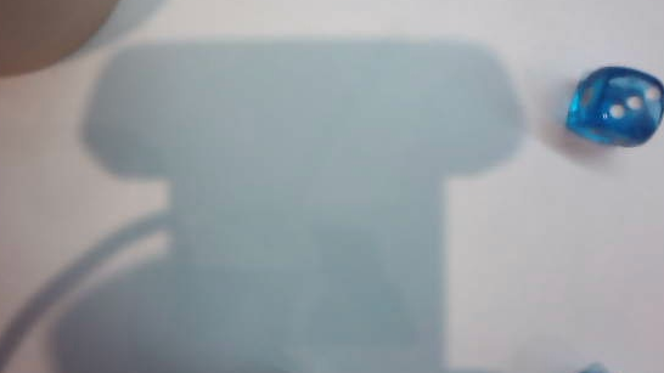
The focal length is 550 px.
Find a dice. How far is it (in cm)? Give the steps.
Pixel: (619, 102)
Edge pixels: (608, 143), (627, 68)
Size in pixels = sqrt((627 - 608)^2 + (143 - 68)^2) = 77 px
True size ≈ 1.4 cm
Depth = focal length * true size / size in pixels = 550 * 1.4 / 77 = 10.0 cm
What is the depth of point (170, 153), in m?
0.11
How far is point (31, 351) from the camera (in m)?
0.11
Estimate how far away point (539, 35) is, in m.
0.11
